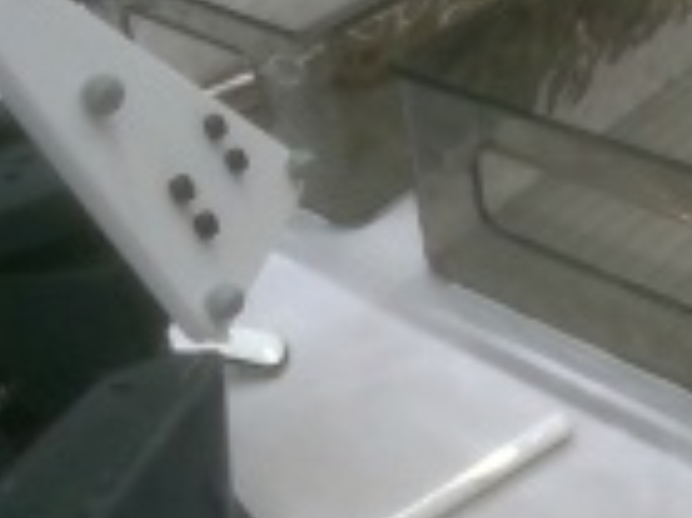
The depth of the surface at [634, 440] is 29.3 cm.
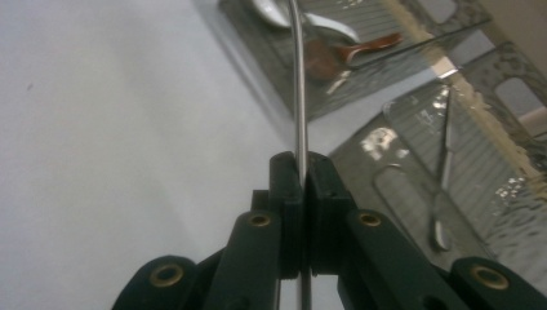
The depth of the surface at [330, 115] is 26.7 cm.
